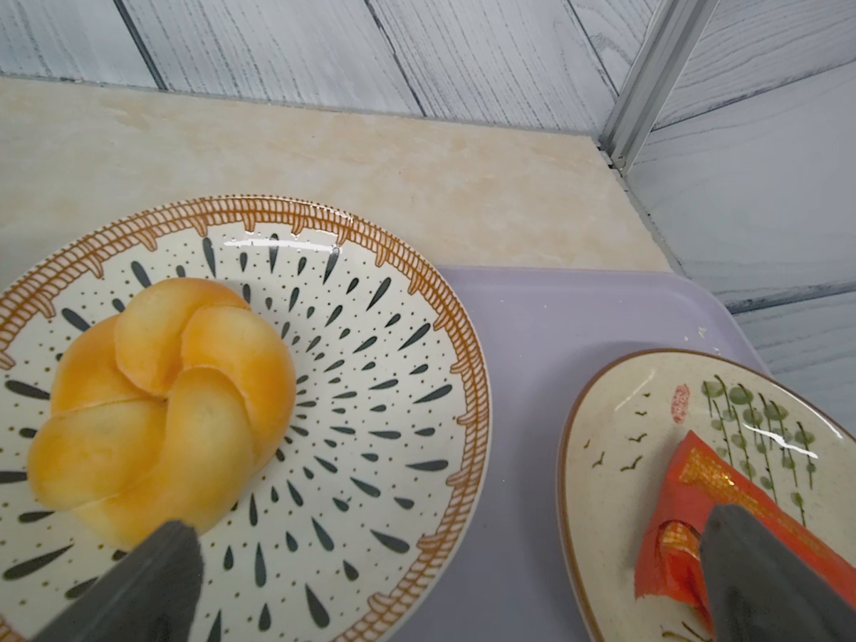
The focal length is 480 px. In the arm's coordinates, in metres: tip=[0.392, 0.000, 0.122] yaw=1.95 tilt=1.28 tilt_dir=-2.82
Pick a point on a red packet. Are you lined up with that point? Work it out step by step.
Red packet: at (681, 510)
Going straight down, the gripper lands at: (387, 621)
Error right in the picture ≈ 0.120 m
Error up in the picture ≈ 0.042 m
Picture right, in the arm's axes = (cos(yaw), sin(yaw)) = (cos(1.95), sin(1.95)) = (-0.370, 0.929)
Picture up, in the arm's axes = (-sin(yaw), cos(yaw)) = (-0.929, -0.370)
Move = error right × picture right + error up × picture up = 0.120 × (-0.370, 0.929) + 0.042 × (-0.929, -0.370) = (-0.083, 0.096) m
New position = tip + move = (0.392, 0.000) + (-0.083, 0.096) = (0.309, 0.096) m
Distance to move = √((-0.083)² + 0.096²) = 0.127 m
Lined up (within 0.02 m)? 0.127 ≥ 0.02, so no
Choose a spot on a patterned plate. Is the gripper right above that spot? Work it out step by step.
Patterned plate: at (386, 360)
Going straight down, the gripper lands at: (387, 621)
Error right in the picture ≈ -0.005 m
Error up in the picture ≈ 0.101 m
Picture right, in the arm's axes = (cos(yaw), sin(yaw)) = (cos(1.95), sin(1.95)) = (-0.370, 0.929)
Picture up, in the arm's axes = (-sin(yaw), cos(yaw)) = (-0.929, -0.370)
Move = error right × picture right + error up × picture up = -0.005 × (-0.370, 0.929) + 0.101 × (-0.929, -0.370) = (-0.092, -0.042) m
New position = tip + move = (0.392, 0.000) + (-0.092, -0.042) = (0.300, -0.042) m
Distance to move = √((-0.092)² + (-0.042)²) = 0.101 m
Lined up (within 0.02 m)? 0.101 ≥ 0.02, so no
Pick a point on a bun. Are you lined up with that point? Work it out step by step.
Bun: at (163, 405)
Going straight down, the gripper lands at: (387, 621)
Error right in the picture ≈ -0.085 m
Error up in the picture ≈ 0.057 m
Picture right, in the arm's axes = (cos(yaw), sin(yaw)) = (cos(1.95), sin(1.95)) = (-0.370, 0.929)
Picture up, in the arm's axes = (-sin(yaw), cos(yaw)) = (-0.929, -0.370)
Move = error right × picture right + error up × picture up = -0.085 × (-0.370, 0.929) + 0.057 × (-0.929, -0.370) = (-0.022, -0.100) m
New position = tip + move = (0.392, 0.000) + (-0.022, -0.100) = (0.370, -0.100) m
Distance to move = √((-0.022)² + (-0.100)²) = 0.102 m
Lined up (within 0.02 m)? 0.102 ≥ 0.02, so no
